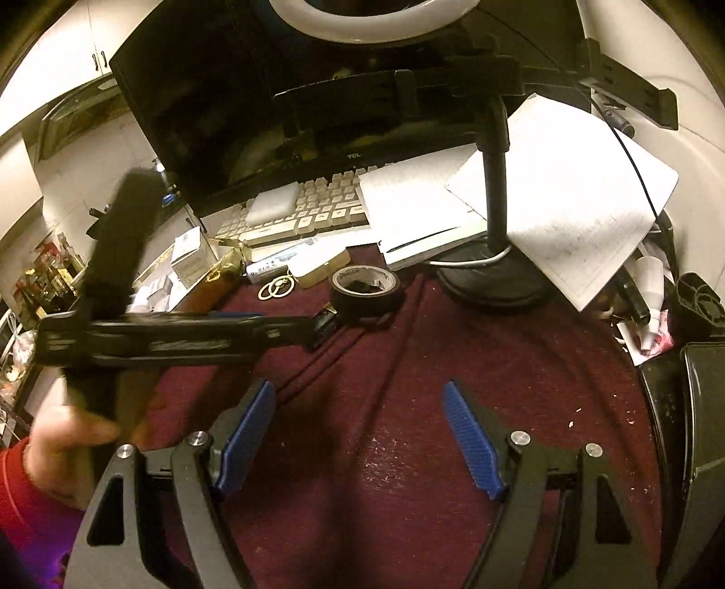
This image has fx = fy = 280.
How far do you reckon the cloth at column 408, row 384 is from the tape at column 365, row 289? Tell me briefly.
approx 8.9cm
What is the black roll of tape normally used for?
Sticking or wrapping things
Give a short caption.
A two-jawed gripper reaches over a cluttered desk covered with a dark red cloth.
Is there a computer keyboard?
Yes, a light-coloured keyboard sits in front of the screen.
